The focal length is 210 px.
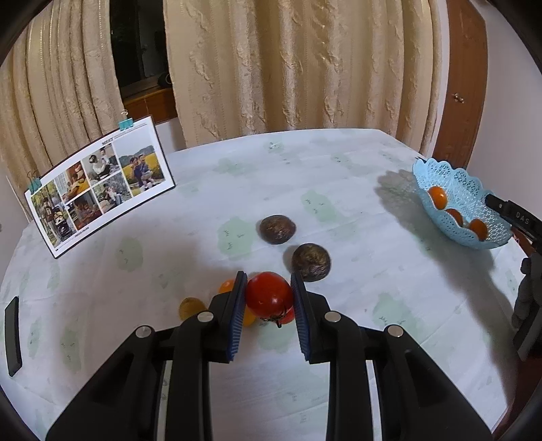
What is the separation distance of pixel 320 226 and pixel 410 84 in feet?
3.062

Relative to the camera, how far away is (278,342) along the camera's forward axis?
16.1 centimetres

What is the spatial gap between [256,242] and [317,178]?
0.167 meters

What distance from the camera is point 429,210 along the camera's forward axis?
0.751 ft

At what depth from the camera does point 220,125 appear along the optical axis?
0.617m

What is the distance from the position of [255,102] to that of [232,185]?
1.538ft

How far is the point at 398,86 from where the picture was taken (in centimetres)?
61.0

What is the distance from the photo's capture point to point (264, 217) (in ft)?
0.915

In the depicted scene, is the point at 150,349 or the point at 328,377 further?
the point at 328,377

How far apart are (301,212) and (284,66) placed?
0.484m

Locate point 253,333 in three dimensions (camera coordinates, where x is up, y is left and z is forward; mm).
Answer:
(-98, 14, 168)

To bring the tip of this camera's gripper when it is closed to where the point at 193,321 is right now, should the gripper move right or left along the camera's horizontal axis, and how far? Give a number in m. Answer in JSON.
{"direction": "left", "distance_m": 0.029}

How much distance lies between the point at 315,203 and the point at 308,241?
7.6 centimetres

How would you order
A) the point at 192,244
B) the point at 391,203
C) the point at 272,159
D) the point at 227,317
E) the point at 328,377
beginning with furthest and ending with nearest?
1. the point at 272,159
2. the point at 391,203
3. the point at 192,244
4. the point at 328,377
5. the point at 227,317

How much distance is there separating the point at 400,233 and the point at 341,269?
0.110 m

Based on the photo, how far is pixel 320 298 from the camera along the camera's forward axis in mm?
91

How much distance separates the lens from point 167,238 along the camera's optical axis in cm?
25.9

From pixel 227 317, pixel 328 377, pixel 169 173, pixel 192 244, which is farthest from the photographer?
pixel 169 173

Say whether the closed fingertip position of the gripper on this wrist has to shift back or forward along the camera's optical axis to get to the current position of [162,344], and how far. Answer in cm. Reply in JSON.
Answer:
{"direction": "back", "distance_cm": 6.8}

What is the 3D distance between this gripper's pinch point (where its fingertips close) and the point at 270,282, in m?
0.024

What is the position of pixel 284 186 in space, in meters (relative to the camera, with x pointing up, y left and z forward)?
(0.060, -0.024, 0.328)

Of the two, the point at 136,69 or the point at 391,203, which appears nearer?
the point at 391,203

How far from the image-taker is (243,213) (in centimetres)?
28.7

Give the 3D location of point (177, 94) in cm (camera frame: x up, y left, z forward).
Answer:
(35.8, 25.4, 45.5)

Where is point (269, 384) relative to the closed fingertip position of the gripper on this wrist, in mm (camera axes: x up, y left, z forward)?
(-96, 0, 3)

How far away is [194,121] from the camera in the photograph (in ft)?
1.909
